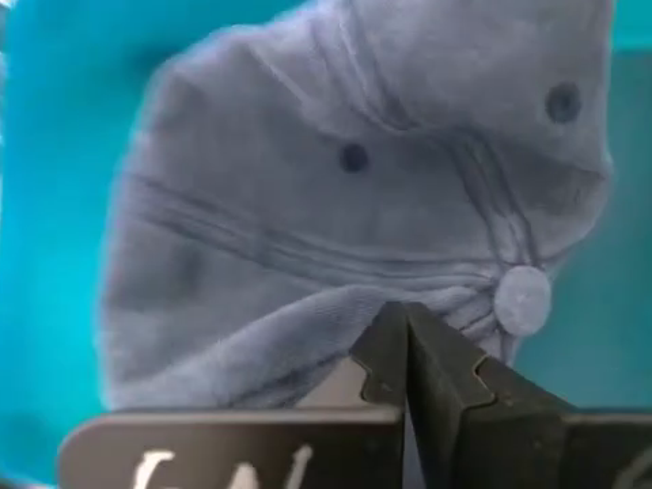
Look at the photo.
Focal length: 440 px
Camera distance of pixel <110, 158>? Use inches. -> 7.8 inches
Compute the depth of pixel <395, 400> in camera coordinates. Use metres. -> 0.061 metres
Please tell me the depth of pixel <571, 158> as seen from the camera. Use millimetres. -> 133 millimetres
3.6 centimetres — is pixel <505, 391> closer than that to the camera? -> No
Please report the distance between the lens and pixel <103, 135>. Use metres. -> 0.197 metres
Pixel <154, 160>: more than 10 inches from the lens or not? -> No
